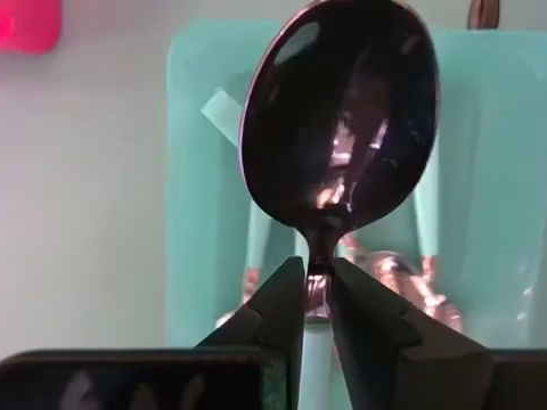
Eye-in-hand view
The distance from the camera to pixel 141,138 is 10.2 inches.
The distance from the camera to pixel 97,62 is 10.1 inches.
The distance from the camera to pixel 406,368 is 2.1 inches.
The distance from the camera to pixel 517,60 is 8.9 inches.
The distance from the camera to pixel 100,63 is 10.1 inches.
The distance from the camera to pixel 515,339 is 9.8 inches.
